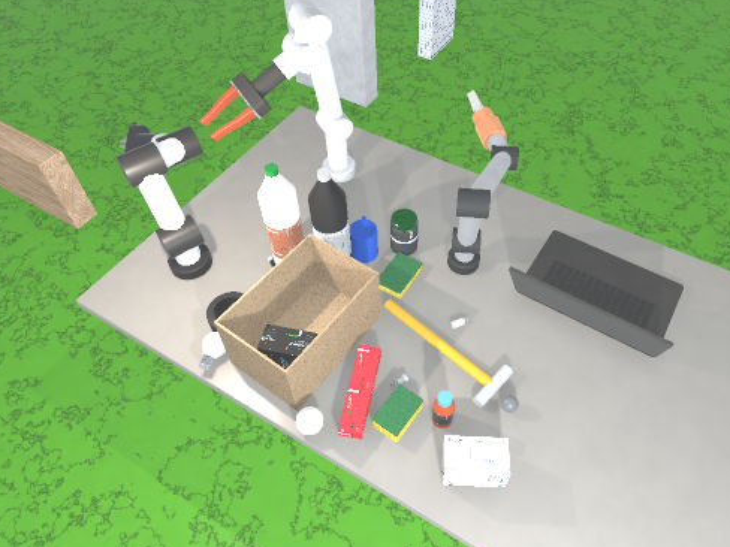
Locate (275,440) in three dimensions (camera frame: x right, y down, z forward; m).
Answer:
(-0.287, 0.541, 1.963)

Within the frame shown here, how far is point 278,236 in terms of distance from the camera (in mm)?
1430

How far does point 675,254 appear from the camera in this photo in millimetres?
1500

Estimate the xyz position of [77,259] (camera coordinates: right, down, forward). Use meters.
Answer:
(-1.172, -0.060, 2.477)

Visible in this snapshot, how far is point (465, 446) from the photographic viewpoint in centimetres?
114.6

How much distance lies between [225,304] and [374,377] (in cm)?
41.2

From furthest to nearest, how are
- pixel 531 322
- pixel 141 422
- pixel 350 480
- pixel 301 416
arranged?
1. pixel 141 422
2. pixel 350 480
3. pixel 531 322
4. pixel 301 416

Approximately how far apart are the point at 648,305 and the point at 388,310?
2.076ft

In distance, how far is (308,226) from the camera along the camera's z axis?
1619 millimetres

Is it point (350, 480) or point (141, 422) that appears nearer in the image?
point (350, 480)

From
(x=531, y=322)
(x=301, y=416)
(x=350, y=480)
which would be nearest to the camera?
(x=301, y=416)

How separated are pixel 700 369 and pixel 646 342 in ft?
0.666

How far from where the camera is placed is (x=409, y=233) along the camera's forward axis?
4.811ft

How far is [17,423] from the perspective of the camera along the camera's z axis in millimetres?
2048

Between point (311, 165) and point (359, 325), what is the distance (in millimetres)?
631

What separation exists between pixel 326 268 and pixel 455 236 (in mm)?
321

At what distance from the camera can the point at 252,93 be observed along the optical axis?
1.390 meters

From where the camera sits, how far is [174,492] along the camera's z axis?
1.880 meters

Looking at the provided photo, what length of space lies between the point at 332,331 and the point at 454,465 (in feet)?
1.178

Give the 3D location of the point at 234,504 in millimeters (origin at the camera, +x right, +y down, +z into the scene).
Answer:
(-394, 698, 1847)

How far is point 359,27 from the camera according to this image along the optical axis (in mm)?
2676

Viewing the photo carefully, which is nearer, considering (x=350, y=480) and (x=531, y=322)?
(x=531, y=322)
